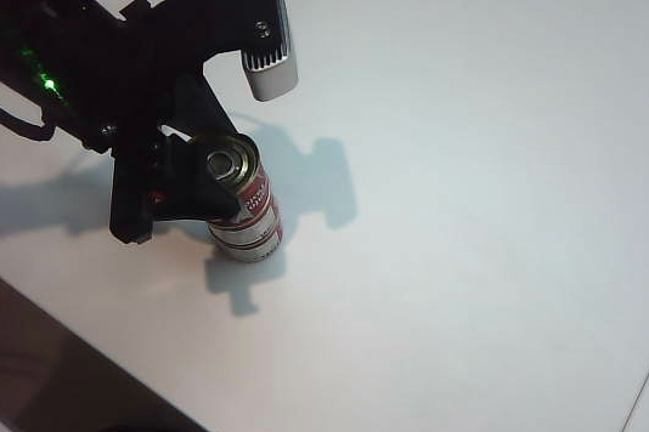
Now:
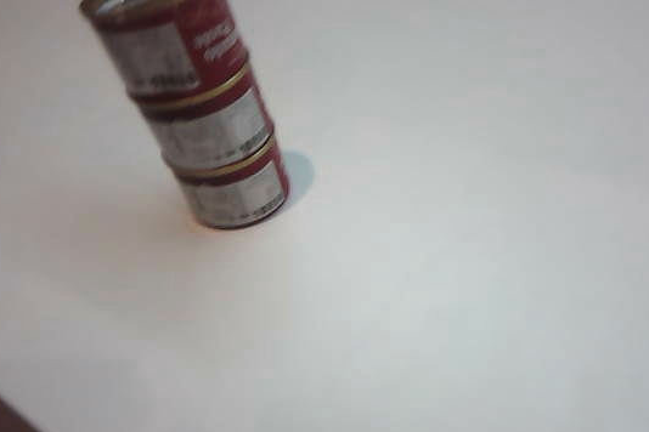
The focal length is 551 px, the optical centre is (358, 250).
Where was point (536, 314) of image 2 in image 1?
[415, 341]
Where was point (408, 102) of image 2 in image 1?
[363, 157]
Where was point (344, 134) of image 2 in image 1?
[318, 182]
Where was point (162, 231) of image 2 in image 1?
[202, 256]
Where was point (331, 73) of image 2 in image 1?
[309, 113]
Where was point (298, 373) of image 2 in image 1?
[292, 366]
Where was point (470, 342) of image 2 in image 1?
[380, 355]
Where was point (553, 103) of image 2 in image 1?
[456, 177]
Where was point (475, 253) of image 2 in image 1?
[390, 297]
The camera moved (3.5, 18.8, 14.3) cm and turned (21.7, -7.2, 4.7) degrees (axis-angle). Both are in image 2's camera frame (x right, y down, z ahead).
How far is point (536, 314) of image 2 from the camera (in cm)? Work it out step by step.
Same point in image 1: (415, 341)
Lens distortion: small
Corrected for the turn = (415, 341) rotated by (-21.7, 7.2, -4.7) degrees = (520, 578)
Disparity in y = 578 − 314 = 264 px
Pixels from centre = 578 − 250 = 328 px
Depth = (focal length × move down − pixels from centre × move ahead) / disparity = (551 × 18.8 − 328 × 14.3) / 264 = (10358.8 − 4690.4) / 264 = 5668.4 / 264 = 21.5 cm
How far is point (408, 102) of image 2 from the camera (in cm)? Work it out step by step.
Same point in image 1: (363, 157)
Lens distortion: small
Corrected for the turn = (363, 157) rotated by (-21.7, 7.2, -4.7) degrees = (435, 365)
Disparity in y = 365 − 102 = 263 px
Pixels from centre = 365 − 250 = 115 px
Depth = (focal length × move down − pixels from centre × move ahead) / disparity = (551 × 18.8 − 115 × 14.3) / 263 = (10358.8 − 1644.5) / 263 = 8714.3 / 263 = 33.1 cm
